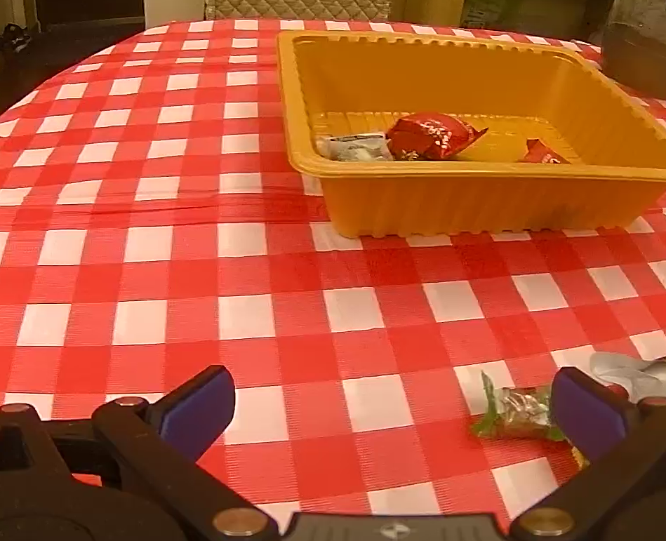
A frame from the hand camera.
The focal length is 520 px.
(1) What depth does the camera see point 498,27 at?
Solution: 1348 mm
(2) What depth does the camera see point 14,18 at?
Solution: 2434 mm
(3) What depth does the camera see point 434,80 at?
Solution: 421 mm
